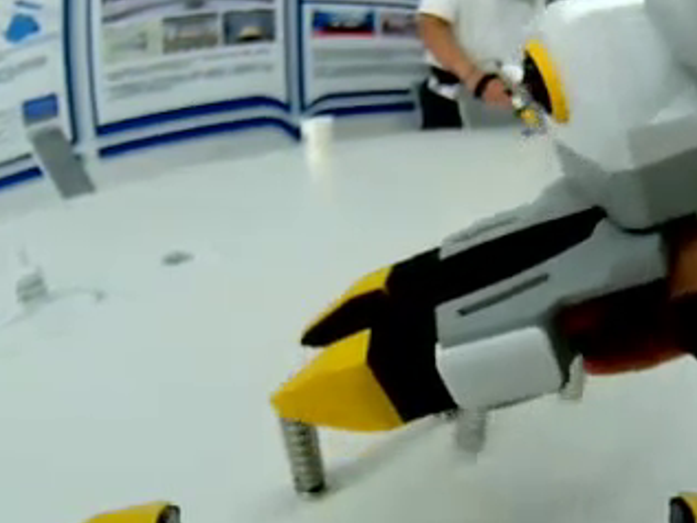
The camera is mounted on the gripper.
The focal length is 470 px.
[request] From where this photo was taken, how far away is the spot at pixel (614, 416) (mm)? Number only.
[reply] 221
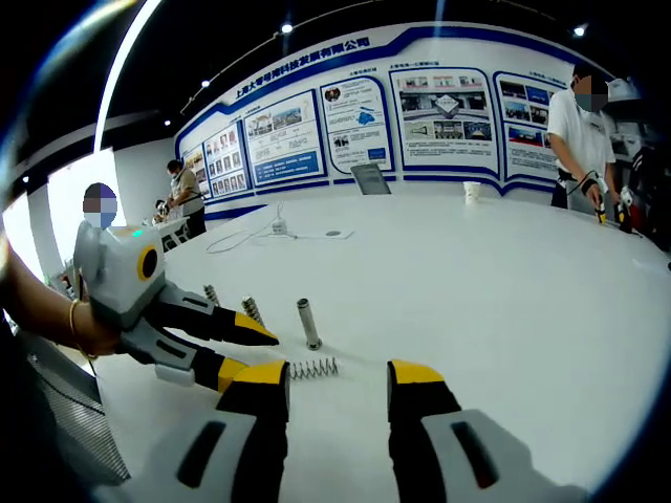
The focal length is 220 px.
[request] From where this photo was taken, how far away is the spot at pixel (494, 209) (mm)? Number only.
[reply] 645
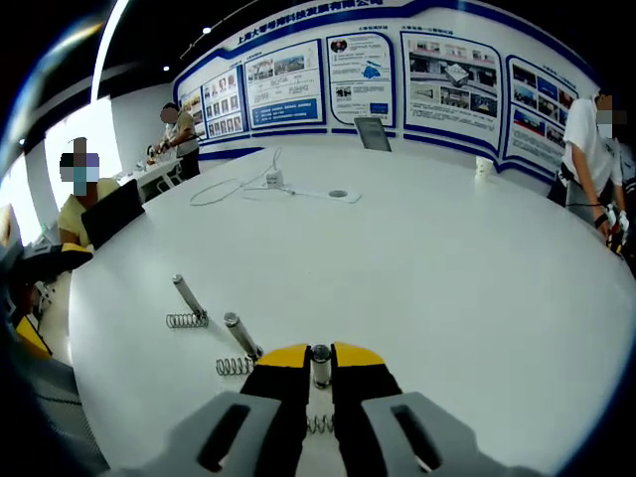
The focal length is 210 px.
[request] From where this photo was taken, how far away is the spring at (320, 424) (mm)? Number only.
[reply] 105
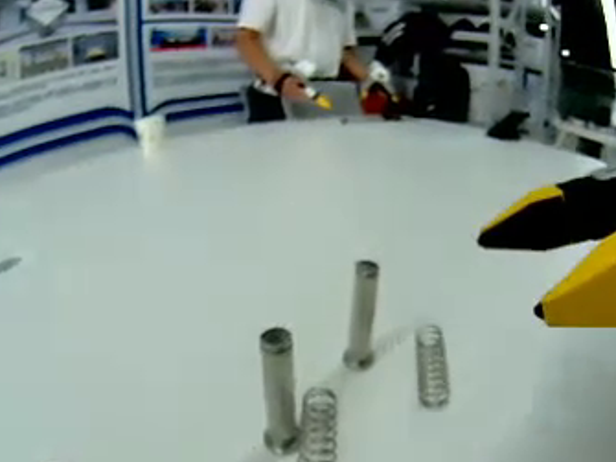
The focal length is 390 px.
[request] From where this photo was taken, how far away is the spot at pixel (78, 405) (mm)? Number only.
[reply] 163
